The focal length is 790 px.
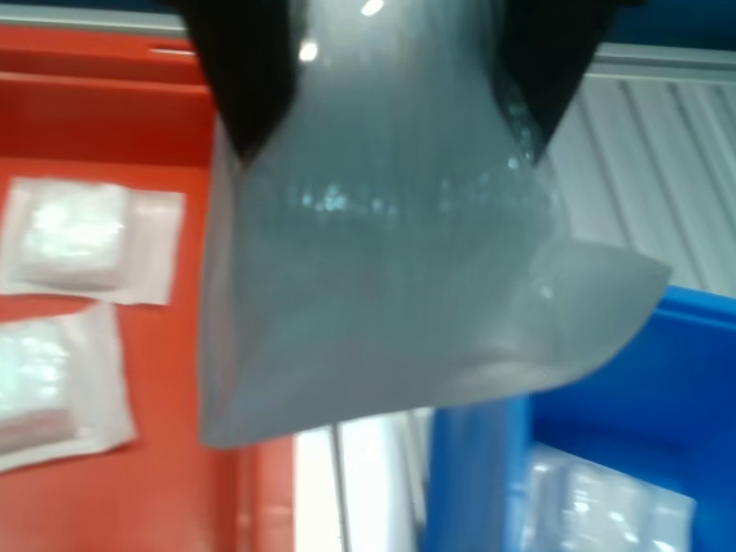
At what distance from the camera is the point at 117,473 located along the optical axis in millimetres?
358

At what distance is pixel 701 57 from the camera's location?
1.996ft

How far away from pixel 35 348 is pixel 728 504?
32.6 centimetres

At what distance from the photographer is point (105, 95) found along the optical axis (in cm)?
40.2

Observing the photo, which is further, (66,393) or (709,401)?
(709,401)

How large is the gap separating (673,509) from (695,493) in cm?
1.9

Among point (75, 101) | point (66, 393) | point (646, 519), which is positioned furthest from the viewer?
point (75, 101)

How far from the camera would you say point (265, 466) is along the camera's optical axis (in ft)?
0.972

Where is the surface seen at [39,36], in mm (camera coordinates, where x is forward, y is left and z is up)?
(381, 158, 115)

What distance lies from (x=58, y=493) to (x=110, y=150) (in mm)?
186

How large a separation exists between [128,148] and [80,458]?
0.171 m

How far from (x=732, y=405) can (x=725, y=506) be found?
0.048m

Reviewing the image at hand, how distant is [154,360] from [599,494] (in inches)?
8.68

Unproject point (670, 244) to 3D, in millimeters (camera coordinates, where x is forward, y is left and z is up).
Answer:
(504, -192, 20)

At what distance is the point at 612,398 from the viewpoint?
0.386 m

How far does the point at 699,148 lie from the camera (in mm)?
556

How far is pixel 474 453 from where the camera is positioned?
323 mm

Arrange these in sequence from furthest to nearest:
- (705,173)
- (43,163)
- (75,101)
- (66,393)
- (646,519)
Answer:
(705,173)
(43,163)
(75,101)
(646,519)
(66,393)

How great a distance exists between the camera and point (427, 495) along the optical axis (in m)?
0.382

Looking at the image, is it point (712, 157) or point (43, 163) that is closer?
point (43, 163)

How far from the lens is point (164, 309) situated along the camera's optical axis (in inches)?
15.90

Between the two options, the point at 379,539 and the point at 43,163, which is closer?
the point at 379,539

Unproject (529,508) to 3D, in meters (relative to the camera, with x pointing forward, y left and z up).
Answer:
(0.381, -0.077, -0.111)
